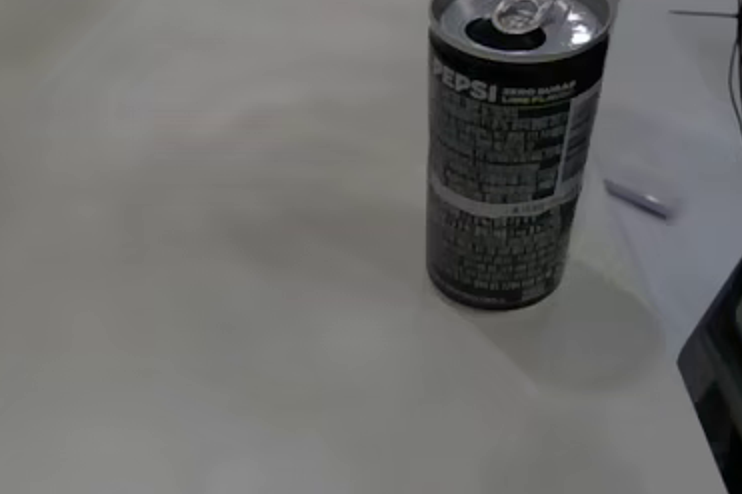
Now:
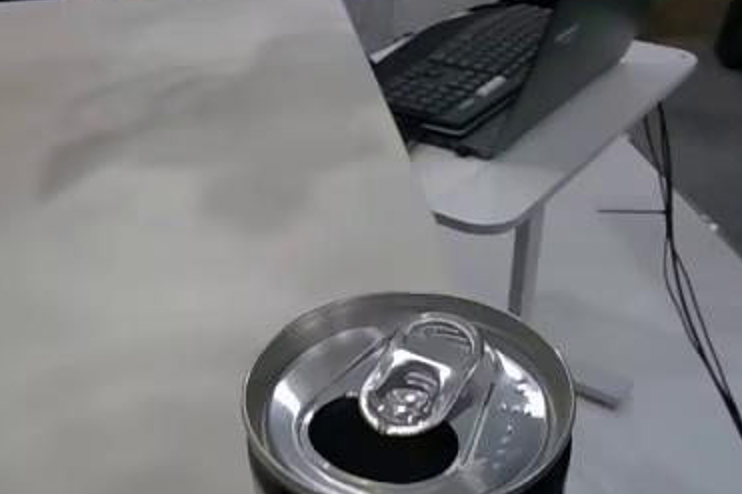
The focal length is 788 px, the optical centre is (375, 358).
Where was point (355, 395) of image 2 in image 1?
[489, 16]
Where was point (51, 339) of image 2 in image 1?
[224, 57]
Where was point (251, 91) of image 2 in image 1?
out of view
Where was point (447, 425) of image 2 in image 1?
[540, 29]
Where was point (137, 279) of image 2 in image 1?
[282, 16]
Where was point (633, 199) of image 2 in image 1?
[711, 11]
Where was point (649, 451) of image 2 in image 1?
[693, 259]
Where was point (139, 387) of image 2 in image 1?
[296, 89]
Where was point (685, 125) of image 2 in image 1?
out of view
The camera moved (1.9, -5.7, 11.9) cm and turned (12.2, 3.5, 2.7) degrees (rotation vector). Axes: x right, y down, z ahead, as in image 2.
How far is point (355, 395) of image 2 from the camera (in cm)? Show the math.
Same point in image 1: (489, 16)
Lens distortion: small
Corrected for the turn = (489, 16) rotated by (-12.2, -3.5, -2.7) degrees = (423, 199)
Parallax in y = 199 - 395 = -196 px
Pixels from centre = 199 - 358 = -159 px
Depth = (focal length * move down - pixels from centre * move ahead) / parallax = (788 * (-5.7) - (-159) * 11.9) / (-196) = (-4491.6 - (-1892.1)) / (-196) = -2599.5 / (-196) = 13.3 cm
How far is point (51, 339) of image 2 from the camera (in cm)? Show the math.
Same point in image 1: (224, 57)
Lens distortion: small
Corrected for the turn = (224, 57) rotated by (-12.2, -3.5, -2.7) degrees = (173, 243)
Parallax in x = 173 - 51 = 122 px
Pixels from centre = 173 - 375 = -202 px
Depth = (focal length * move right - pixels from centre * move ahead) / parallax = (788 * 1.9 - (-202) * 11.9) / 122 = (1497.2 - (-2403.8)) / 122 = 3901 / 122 = 32.0 cm
